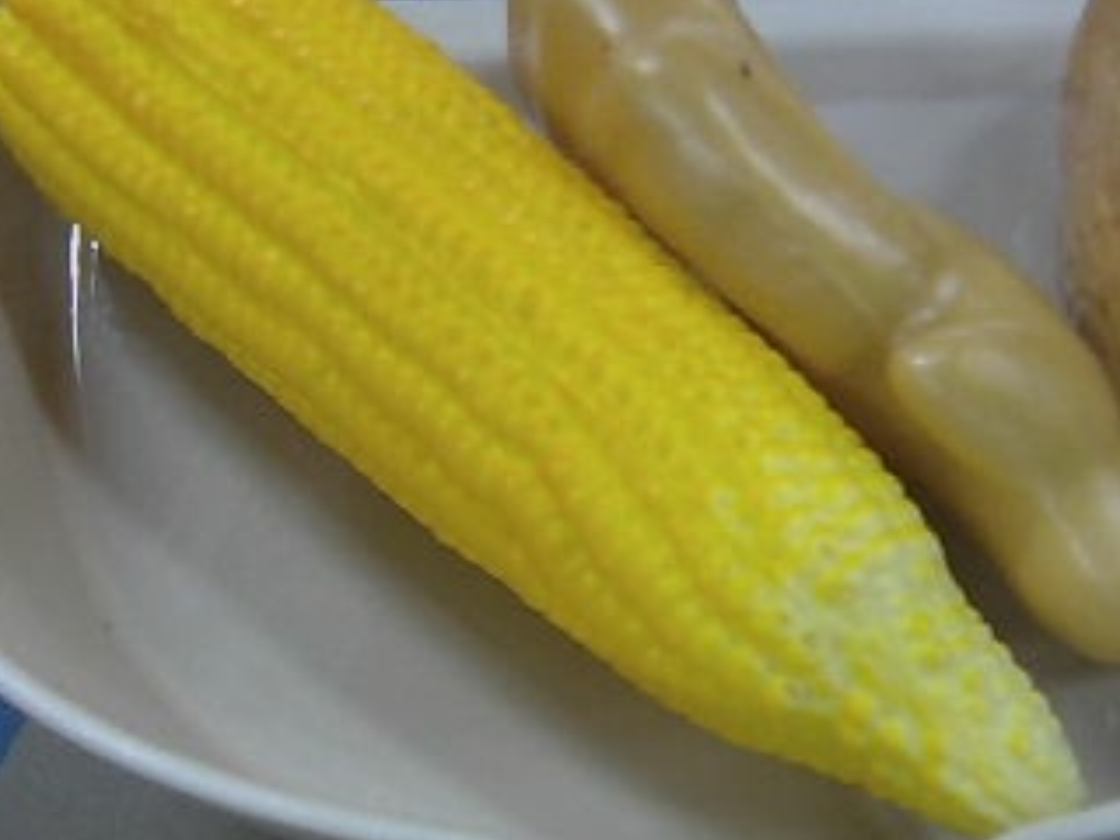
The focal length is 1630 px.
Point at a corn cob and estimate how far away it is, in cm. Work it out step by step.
Location: (334, 201)
Opposite edges: (376, 481), (612, 204)
Span in the image = √((612 - 376)² + (481 - 204)²) = 364 px
Actual span ≈ 4.3 cm
Depth = focal length × actual span / span in the image = 1630 × 4.3 / 364 = 19.3 cm
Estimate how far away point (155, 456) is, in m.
0.208
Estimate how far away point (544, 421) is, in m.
0.180
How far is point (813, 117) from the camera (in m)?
0.198
